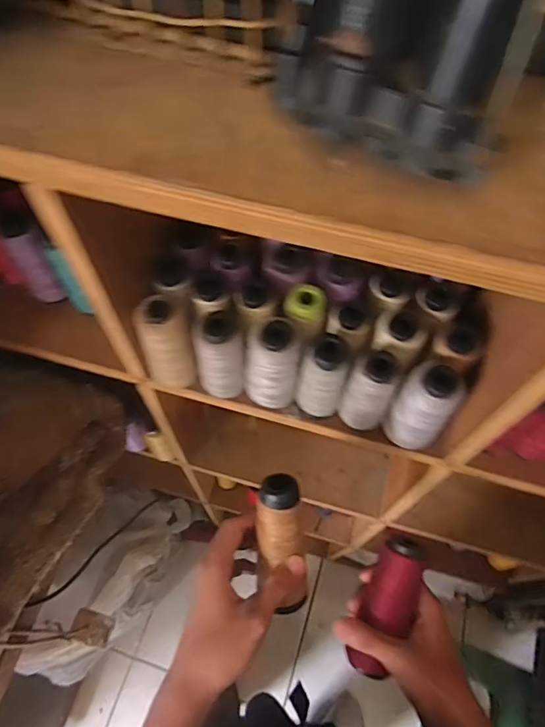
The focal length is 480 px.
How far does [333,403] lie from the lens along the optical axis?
1.532ft

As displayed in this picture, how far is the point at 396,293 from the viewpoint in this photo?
0.45 meters

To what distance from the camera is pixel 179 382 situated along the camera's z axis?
20.16 inches

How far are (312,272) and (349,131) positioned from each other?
20.7 cm

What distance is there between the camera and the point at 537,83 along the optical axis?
0.30 m

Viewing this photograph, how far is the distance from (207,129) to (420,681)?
0.43 meters

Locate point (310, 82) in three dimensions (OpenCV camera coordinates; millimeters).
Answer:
(21, -153, 262)

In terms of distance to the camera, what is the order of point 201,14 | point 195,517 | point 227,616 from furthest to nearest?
point 195,517 → point 227,616 → point 201,14

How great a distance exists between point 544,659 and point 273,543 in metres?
0.67

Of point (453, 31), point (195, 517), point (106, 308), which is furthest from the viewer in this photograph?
point (195, 517)

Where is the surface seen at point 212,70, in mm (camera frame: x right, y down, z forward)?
(-38, -185, 305)

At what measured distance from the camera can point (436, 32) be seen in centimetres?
22.2

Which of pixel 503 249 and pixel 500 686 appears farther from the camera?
pixel 500 686

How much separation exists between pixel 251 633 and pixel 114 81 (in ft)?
1.26

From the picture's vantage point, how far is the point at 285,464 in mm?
791

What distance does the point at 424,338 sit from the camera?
0.43 m

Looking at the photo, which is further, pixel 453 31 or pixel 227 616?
pixel 227 616

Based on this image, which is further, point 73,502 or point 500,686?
point 500,686

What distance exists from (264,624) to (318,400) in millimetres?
196

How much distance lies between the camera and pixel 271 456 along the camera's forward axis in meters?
0.80

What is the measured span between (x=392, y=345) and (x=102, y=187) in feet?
0.87

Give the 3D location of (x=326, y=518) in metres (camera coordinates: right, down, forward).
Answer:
(0.116, 0.332, 1.035)

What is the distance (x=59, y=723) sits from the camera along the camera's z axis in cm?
113.7
